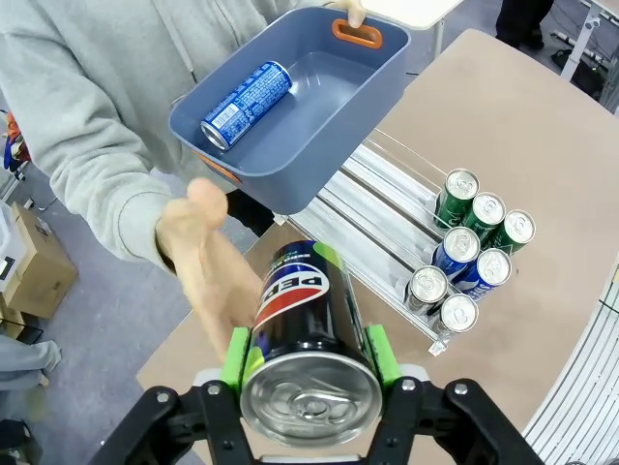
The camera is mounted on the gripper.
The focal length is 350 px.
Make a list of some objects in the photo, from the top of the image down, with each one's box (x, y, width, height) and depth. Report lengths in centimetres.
1. blue soda can: [201, 61, 91, 89]; 43.2 cm
2. metal can rack: [276, 130, 177, 226]; 62.6 cm
3. green soda can: [434, 169, 45, 60]; 47.9 cm
4. green soda can: [462, 192, 44, 52]; 45.5 cm
5. cardboard box: [3, 203, 74, 116]; 150.1 cm
6. green soda can: [488, 209, 48, 46]; 43.6 cm
7. blue soda can: [431, 227, 50, 53]; 44.3 cm
8. blue soda can: [455, 248, 57, 52]; 42.3 cm
9. silver soda can: [405, 265, 43, 51]; 45.0 cm
10. silver soda can: [429, 294, 50, 43]; 42.8 cm

